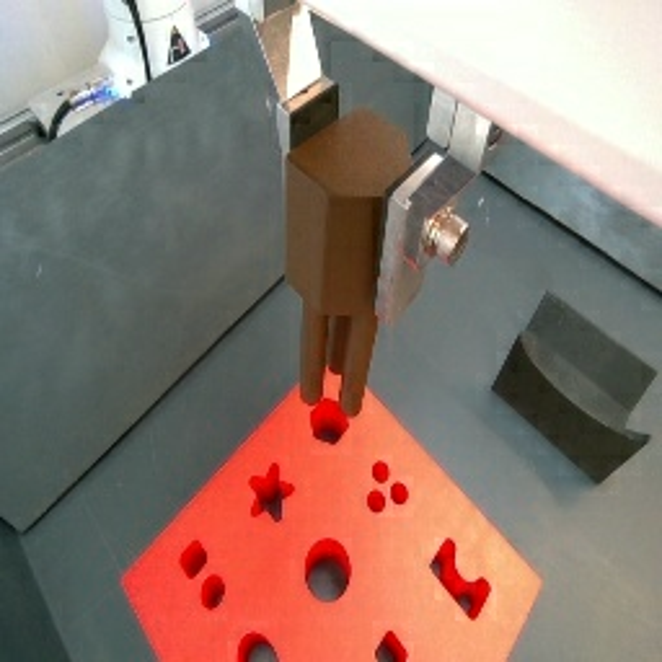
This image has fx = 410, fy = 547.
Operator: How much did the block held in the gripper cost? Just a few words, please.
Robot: Can't tell from the photo.
Operator: how far away is the spot at (614,138) from the camera in this shot
Robot: Depth: 6.2 cm.
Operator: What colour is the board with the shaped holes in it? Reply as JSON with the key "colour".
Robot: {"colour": "red"}
Operator: Find the distance between the red board at (262,557) and the camera.
Robot: 31.2 cm or so.
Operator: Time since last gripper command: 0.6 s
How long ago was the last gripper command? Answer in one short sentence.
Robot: The last gripper command was 0.6 s ago.
Operator: Is the spot at (148,487) nearer the camera than the spot at (603,252), or is it the reverse?
Robot: The spot at (148,487) is the nearer one.
Operator: The spot at (350,637) and the spot at (164,236): which one is nearer to the camera?
Robot: The spot at (350,637) sits closer.
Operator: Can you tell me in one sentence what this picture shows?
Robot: A gripper holds a brown block with prongs above a red board with variously shaped holes, while a dark curved block lies on the grey surface nearby.
